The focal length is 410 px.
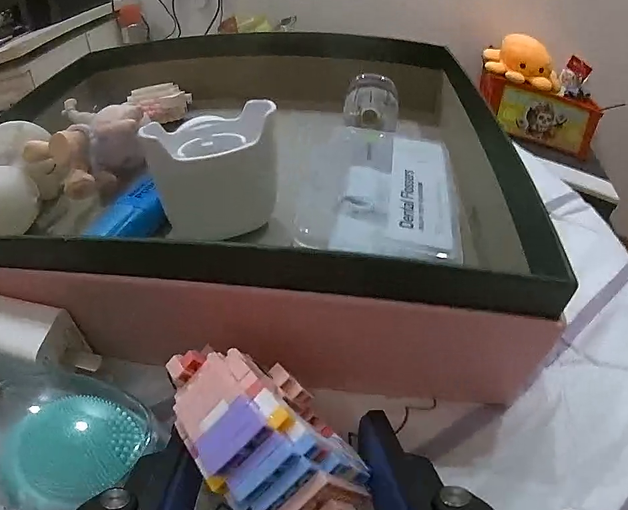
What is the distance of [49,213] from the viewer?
0.197m

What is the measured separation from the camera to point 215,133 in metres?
0.163

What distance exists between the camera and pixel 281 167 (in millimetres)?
223

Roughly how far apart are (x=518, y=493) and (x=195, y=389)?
0.336 feet

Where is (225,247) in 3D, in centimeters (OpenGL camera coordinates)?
(-2.1, 0.2, -9.7)

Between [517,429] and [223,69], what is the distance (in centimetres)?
28.8

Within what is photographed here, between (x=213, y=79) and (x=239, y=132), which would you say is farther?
(x=213, y=79)

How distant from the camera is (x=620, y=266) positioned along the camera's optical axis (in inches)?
7.08

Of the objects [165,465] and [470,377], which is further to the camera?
[470,377]

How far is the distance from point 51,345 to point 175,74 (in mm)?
244

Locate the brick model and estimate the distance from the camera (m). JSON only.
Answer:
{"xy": [269, 449], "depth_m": 0.076}

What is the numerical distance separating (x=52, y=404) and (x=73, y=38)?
46.98 inches

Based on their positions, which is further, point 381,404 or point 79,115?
point 79,115

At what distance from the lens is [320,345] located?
0.114 metres

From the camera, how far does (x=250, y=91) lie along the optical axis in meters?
0.288

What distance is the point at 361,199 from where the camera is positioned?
0.150 metres

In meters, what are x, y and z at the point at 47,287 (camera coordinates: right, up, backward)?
(-0.084, -0.008, -0.110)

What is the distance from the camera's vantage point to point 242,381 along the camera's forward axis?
8.5cm
